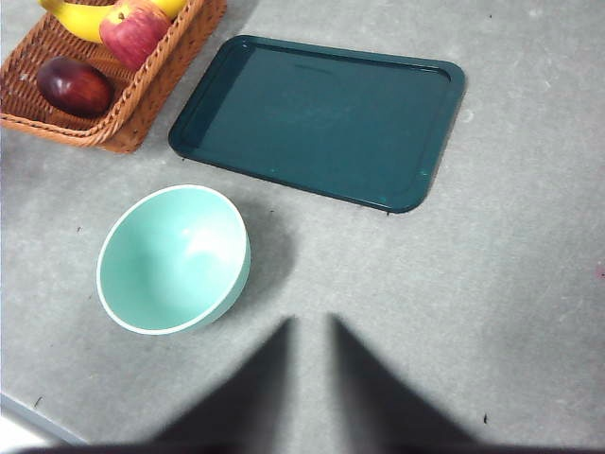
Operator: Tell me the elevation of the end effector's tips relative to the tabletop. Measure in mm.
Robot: 205
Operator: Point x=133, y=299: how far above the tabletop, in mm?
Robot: 28
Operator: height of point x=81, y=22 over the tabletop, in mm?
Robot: 65
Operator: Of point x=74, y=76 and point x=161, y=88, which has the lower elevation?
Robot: point x=161, y=88
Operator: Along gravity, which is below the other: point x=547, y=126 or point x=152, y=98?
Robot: point x=547, y=126
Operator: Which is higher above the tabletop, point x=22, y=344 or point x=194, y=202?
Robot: point x=194, y=202
